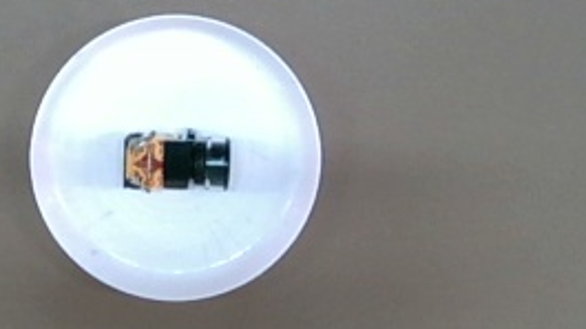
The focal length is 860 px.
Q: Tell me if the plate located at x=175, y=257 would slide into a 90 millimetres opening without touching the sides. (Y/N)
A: N.
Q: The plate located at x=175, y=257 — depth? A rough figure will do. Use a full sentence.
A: Looking through the camera, the plate located at x=175, y=257 is about 572 millimetres away.
